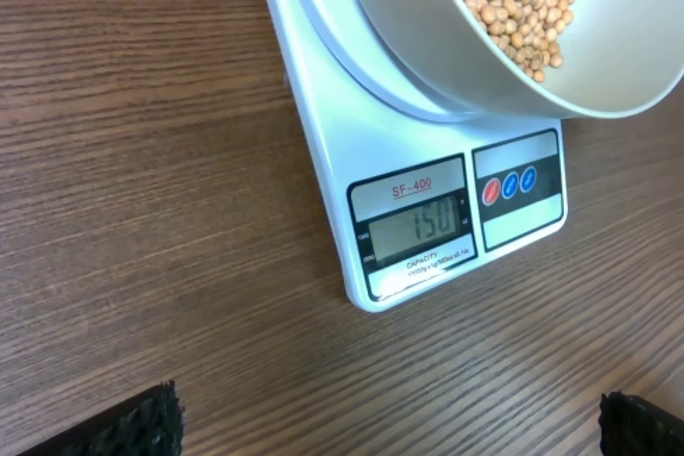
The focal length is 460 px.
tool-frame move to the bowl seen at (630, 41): 102 mm to the right / 69 mm up / 152 mm forward
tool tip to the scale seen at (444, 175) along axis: 142 mm
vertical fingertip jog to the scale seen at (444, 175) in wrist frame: 9 mm up
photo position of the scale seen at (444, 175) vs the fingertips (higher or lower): higher
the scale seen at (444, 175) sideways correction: 20 mm to the right
